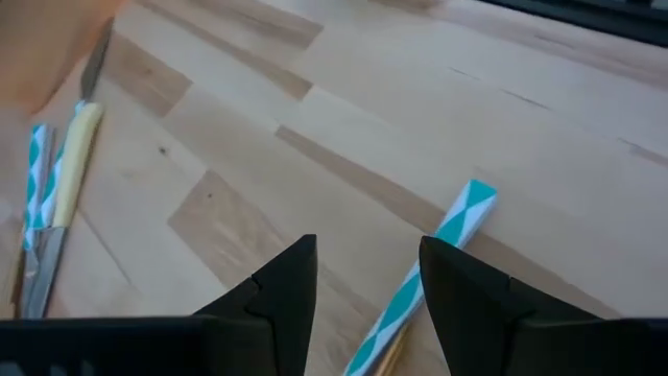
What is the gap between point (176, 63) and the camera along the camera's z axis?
0.921ft

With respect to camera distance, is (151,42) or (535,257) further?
(151,42)

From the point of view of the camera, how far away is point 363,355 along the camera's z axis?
5.30 inches

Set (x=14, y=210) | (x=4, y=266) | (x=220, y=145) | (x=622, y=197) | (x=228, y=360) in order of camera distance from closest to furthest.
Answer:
1. (x=228, y=360)
2. (x=622, y=197)
3. (x=220, y=145)
4. (x=4, y=266)
5. (x=14, y=210)

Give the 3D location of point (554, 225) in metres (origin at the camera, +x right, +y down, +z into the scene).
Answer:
(0.097, 0.015, 0.149)

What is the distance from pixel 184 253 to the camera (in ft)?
0.683

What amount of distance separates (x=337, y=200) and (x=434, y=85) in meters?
0.087

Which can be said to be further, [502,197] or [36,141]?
[36,141]

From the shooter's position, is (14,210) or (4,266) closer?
(4,266)

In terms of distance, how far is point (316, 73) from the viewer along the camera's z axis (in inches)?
8.93

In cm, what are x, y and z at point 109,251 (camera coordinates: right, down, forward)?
(-15.7, 4.1, 22.9)

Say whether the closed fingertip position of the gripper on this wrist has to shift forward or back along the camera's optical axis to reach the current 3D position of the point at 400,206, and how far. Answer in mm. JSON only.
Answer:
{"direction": "forward", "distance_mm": 66}

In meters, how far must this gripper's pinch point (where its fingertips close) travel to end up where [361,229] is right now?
0.068

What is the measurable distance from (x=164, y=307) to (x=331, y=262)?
0.106m

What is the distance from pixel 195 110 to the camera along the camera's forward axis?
25.2 centimetres

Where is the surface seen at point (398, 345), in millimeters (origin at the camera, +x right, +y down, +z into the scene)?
(27, 69, 151)

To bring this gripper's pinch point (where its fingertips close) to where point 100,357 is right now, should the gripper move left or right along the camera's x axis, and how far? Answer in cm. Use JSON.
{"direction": "left", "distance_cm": 3.6}

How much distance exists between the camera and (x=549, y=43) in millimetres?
182

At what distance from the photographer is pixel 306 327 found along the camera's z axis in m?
0.086

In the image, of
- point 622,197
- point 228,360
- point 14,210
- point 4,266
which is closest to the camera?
point 228,360

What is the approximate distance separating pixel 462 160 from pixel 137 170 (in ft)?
0.741

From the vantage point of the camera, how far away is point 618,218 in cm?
14.2

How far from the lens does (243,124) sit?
0.231 metres

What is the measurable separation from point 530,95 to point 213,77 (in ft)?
0.710

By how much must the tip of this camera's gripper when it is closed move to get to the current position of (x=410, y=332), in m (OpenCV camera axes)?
(0.023, 0.045, 0.042)

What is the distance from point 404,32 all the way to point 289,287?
0.646 feet

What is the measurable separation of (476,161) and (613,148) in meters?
0.059
